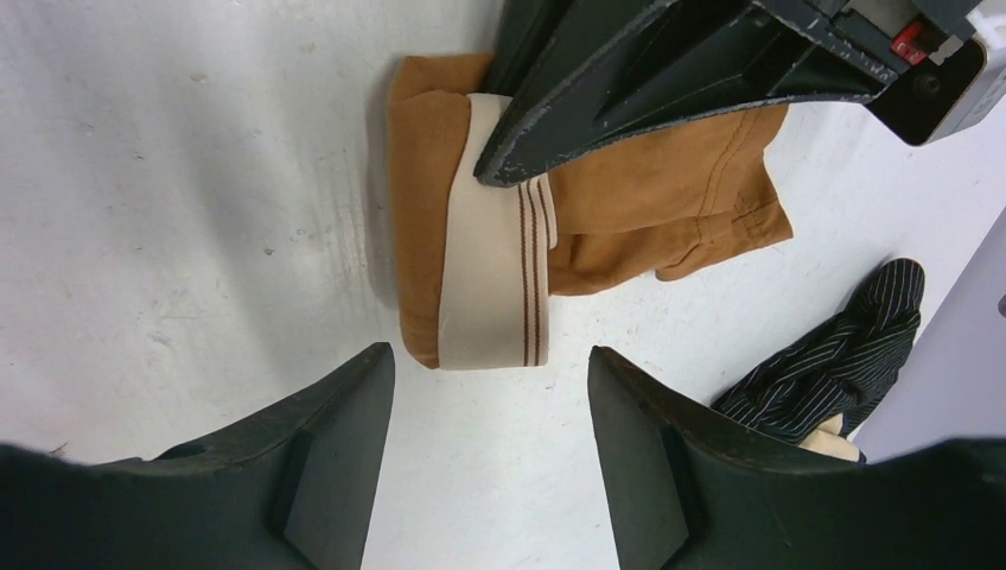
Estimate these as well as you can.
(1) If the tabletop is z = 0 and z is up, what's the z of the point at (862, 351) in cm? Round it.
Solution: Its height is 3 cm.
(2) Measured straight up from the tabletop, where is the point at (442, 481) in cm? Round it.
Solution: It's 0 cm up.
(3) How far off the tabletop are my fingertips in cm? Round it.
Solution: The tips are 5 cm up.
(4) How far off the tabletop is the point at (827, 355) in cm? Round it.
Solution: Its height is 2 cm.
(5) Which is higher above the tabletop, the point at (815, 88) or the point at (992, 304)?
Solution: The point at (815, 88) is higher.
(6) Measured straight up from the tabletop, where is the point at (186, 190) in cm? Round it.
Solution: It's 0 cm up.
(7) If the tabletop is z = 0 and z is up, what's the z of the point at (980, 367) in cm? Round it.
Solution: It's 6 cm up.
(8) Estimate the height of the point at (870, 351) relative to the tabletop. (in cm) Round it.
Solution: Its height is 4 cm.
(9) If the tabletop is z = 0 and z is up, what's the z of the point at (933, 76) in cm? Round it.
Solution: It's 6 cm up.
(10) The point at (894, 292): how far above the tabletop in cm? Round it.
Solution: Its height is 2 cm.
